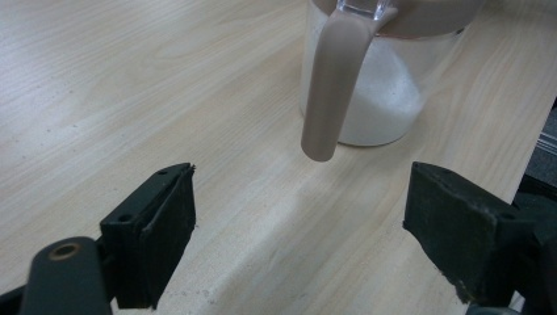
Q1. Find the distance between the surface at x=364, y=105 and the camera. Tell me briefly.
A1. Close to 15.5 cm.

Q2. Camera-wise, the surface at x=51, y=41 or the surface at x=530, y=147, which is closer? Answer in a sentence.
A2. The surface at x=530, y=147 is closer.

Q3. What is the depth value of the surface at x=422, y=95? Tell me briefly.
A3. Roughly 15.9 cm from the viewpoint.

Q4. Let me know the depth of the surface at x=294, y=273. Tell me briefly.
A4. 13.4 cm, roughly.

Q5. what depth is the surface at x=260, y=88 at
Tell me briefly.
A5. Somewhere near 21.0 cm.

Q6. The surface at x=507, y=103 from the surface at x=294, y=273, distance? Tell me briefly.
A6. About 20.3 cm, straight-line.

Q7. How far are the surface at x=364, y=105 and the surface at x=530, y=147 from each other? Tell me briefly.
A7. 12.3 cm

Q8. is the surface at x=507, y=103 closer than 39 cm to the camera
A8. Yes.

